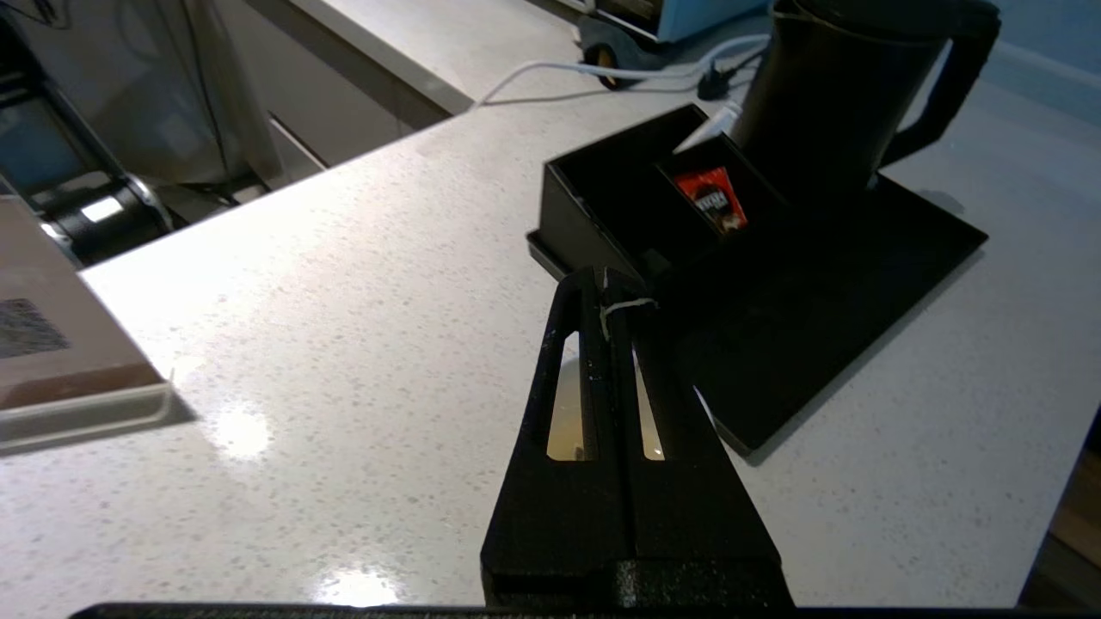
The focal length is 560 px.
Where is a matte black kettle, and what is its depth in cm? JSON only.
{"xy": [854, 48], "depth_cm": 37.6}
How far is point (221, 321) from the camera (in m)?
0.403
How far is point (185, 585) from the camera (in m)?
0.295
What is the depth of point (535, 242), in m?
0.452
